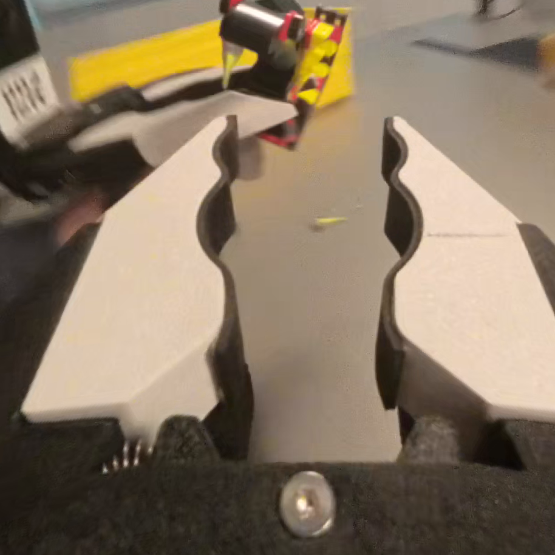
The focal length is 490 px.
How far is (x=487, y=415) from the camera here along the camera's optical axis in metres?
0.07

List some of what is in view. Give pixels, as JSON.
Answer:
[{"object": "model", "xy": [278, 61]}]

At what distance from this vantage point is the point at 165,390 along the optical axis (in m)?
0.07

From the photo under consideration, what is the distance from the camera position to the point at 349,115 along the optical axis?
19.86 inches

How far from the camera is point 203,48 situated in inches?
24.60

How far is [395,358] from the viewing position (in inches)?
2.95

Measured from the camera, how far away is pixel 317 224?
0.34 meters

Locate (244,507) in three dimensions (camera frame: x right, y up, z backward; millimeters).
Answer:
(-3, -22, -57)

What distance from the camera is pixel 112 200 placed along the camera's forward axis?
230 mm

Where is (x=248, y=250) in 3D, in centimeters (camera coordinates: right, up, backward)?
(-1.9, 2.2, -33.7)

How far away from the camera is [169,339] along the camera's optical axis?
7.7 centimetres
